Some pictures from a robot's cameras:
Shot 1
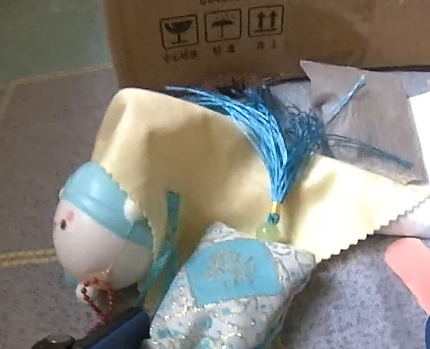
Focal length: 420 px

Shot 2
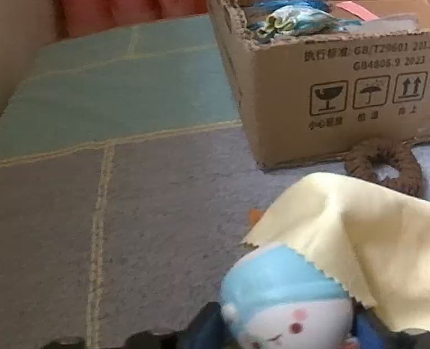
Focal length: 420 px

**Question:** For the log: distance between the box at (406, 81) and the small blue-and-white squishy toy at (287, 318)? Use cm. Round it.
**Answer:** In the real scene, the box at (406, 81) and the small blue-and-white squishy toy at (287, 318) are separated by 15 centimeters, point to point.

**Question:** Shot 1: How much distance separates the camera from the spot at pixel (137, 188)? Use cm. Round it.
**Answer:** Seen from the camera, the spot at pixel (137, 188) lies at a depth of 14 centimeters.

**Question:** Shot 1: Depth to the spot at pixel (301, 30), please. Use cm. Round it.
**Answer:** From where the picture was taken, the spot at pixel (301, 30) is about 23 centimeters away.

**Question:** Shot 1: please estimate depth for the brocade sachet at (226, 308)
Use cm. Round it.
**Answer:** The image puts the brocade sachet at (226, 308) at a depth of 13 centimeters.

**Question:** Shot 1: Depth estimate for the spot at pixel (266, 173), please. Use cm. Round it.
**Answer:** The spot at pixel (266, 173) is at a depth of 18 centimeters.

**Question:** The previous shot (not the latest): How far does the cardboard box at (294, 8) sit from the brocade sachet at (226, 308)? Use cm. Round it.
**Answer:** The direct distance between the brocade sachet at (226, 308) and the cardboard box at (294, 8) works out to 17 centimeters.

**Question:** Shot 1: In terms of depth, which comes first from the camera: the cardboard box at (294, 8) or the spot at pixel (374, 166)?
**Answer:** Checking the cardboard box at (294, 8) against the spot at pixel (374, 166), the one with less depth is the spot at pixel (374, 166).

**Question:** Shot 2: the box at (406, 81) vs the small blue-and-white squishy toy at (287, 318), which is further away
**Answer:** From the camera's viewpoint, the farther of the box at (406, 81) and the small blue-and-white squishy toy at (287, 318) is the box.

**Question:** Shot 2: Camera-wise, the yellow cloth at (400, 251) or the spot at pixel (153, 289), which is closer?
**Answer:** Of the yellow cloth at (400, 251) and the spot at pixel (153, 289), the camera is closer to the yellow cloth at (400, 251).

